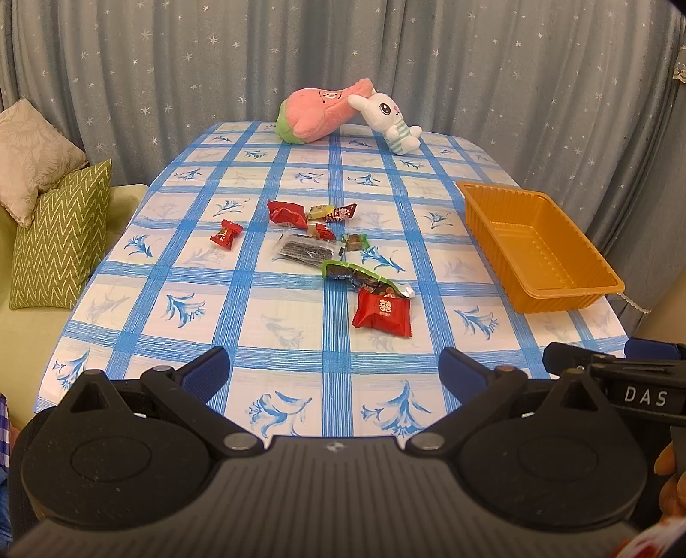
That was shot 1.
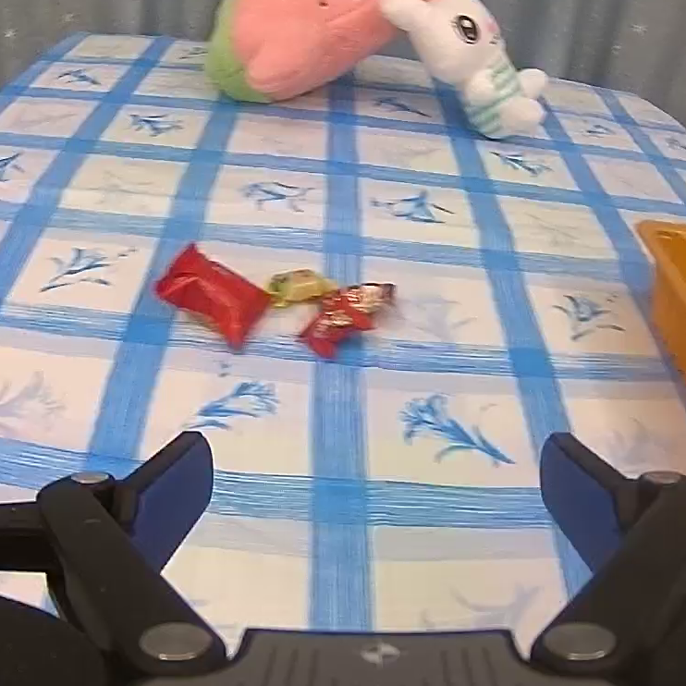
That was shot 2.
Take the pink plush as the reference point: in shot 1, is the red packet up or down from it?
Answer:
down
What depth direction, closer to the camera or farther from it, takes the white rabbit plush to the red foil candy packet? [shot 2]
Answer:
closer
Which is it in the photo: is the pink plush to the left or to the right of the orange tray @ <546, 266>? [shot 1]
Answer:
left
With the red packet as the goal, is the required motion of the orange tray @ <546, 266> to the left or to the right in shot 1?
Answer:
left
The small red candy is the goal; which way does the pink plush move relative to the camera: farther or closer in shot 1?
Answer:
closer
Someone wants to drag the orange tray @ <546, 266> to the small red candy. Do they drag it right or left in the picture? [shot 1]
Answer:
left
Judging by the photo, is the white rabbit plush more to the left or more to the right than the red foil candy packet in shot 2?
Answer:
right
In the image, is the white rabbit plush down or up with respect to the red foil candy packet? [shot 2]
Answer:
up
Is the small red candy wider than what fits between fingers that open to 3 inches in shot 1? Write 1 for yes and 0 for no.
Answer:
0
